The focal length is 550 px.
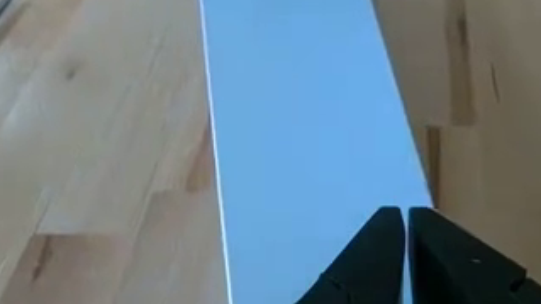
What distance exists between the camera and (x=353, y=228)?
0.409 ft

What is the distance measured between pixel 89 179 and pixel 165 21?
0.107m

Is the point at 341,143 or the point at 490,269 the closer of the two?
the point at 490,269

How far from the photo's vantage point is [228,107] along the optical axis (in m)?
0.148

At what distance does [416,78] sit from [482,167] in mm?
57

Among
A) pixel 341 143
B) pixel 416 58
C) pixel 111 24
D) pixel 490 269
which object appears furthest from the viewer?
pixel 111 24

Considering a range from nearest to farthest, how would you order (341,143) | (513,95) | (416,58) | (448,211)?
(341,143) < (448,211) < (513,95) < (416,58)

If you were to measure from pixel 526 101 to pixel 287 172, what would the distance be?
138 mm

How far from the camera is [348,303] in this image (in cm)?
6.7

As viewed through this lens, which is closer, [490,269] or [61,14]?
[490,269]

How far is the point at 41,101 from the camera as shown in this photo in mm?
285

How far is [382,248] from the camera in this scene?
0.271 ft

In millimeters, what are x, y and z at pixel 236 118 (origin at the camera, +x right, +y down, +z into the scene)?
(-8, -9, 146)

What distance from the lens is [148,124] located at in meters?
0.258

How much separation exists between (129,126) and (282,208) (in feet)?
0.482

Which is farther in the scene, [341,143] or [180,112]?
[180,112]

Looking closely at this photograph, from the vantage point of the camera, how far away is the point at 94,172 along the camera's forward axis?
24.6 centimetres

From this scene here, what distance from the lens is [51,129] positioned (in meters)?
0.269

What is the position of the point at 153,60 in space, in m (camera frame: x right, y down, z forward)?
(-0.058, -0.047, 0.289)

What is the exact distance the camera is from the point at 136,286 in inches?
8.06

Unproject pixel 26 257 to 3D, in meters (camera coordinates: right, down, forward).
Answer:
(-0.091, 0.040, 0.224)

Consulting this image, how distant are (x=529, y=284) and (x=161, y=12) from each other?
0.281 m

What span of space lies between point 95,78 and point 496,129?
194mm
